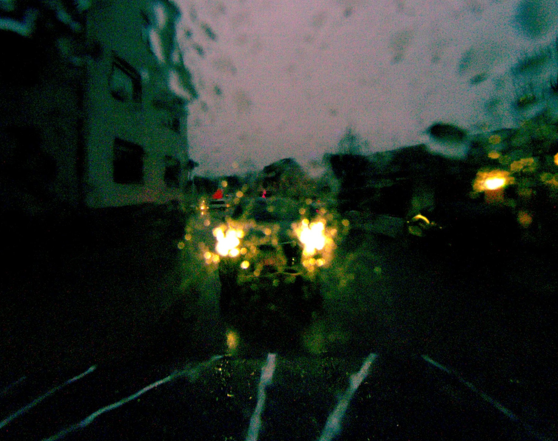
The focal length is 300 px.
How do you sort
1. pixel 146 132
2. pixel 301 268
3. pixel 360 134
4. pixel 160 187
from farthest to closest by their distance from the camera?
pixel 360 134 → pixel 160 187 → pixel 146 132 → pixel 301 268

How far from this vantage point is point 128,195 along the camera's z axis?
10195mm

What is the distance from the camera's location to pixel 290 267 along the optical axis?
4909mm

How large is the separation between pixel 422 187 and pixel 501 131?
3410 centimetres

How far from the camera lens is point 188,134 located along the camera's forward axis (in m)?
16.2

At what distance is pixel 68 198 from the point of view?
8.19 metres

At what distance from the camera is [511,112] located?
7.56 m

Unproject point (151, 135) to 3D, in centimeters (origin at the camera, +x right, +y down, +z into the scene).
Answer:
(-520, -346, 1185)

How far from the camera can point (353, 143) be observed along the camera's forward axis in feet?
67.0

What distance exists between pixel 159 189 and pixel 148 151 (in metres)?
1.73

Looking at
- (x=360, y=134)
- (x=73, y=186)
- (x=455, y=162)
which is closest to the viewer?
(x=73, y=186)

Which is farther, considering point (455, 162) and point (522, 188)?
point (455, 162)

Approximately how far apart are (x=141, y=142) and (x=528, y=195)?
17.3 metres

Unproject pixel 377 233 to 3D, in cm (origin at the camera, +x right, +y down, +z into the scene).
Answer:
(478, 64, 1480)

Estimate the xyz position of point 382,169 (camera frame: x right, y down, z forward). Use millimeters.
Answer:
(18163, -9017, 52908)

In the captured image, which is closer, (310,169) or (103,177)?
(103,177)

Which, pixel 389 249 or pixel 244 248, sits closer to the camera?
pixel 244 248

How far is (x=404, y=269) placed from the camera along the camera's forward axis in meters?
7.34

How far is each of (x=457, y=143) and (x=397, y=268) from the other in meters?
39.2

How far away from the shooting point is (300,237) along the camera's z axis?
4989 mm

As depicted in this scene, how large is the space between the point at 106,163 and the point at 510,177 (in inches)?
666

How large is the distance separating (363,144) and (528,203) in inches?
371

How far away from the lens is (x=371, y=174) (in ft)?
177
